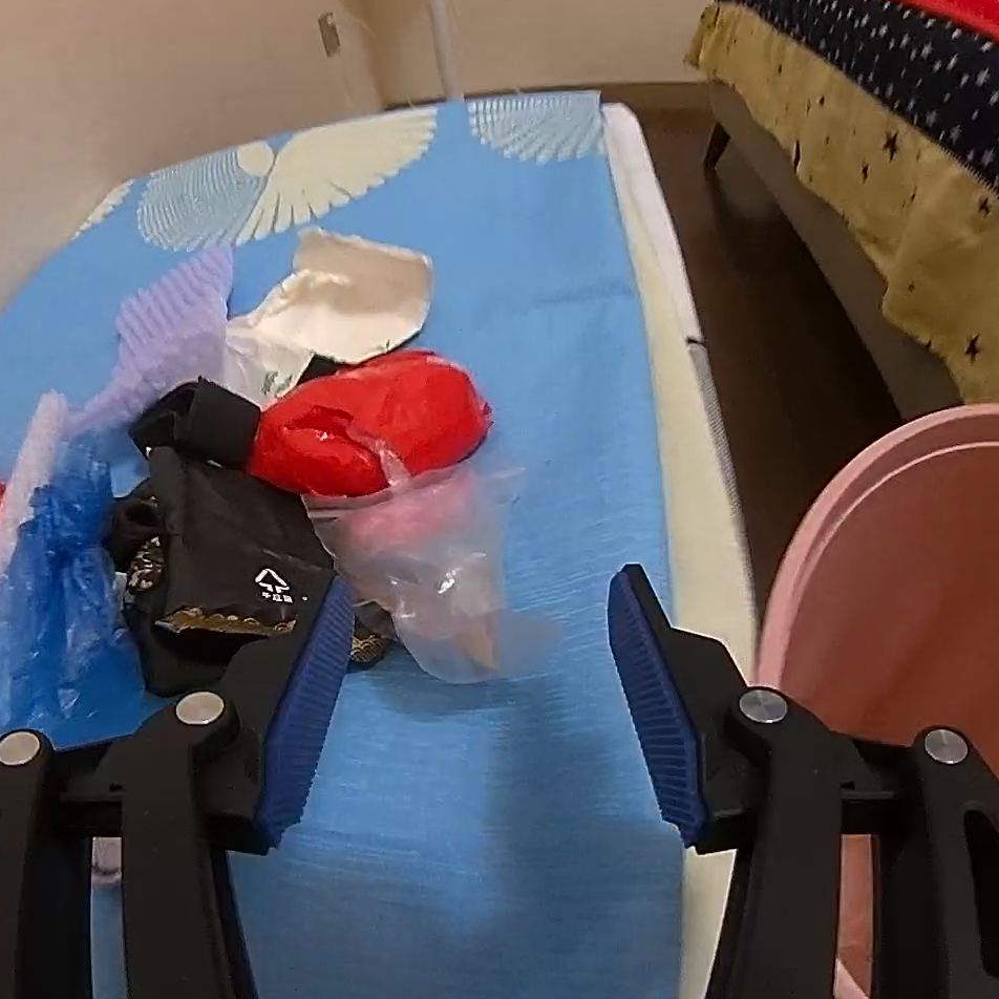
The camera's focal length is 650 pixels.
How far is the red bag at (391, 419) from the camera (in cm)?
22.4
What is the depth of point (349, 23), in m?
1.169
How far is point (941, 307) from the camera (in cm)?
36.4
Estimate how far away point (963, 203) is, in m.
0.315
